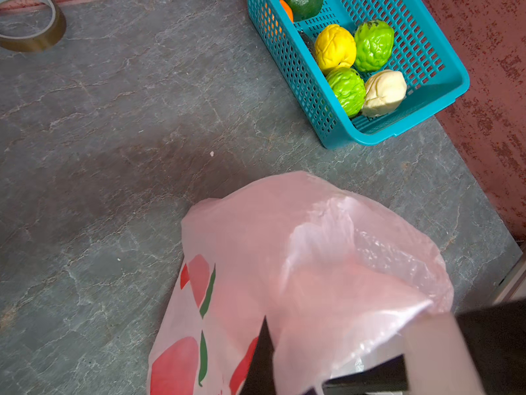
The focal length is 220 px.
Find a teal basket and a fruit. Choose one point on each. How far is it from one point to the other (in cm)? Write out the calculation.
Teal basket: pixel (425, 58), depth ≈ 38.2 cm
Fruit: pixel (375, 33), depth ≈ 36.9 cm
Offset across the image ≈ 9.8 cm
Depth offset = 38.2 - 36.9 = 1.3 cm
Distance = √(offset across the image² + depth offset²) = √(9.8² + 1.3²) = 9.9 cm
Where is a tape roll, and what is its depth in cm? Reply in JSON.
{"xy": [43, 40], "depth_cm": 29.7}
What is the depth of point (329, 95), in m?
0.272
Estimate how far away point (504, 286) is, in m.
0.409
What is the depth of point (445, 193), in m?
0.427
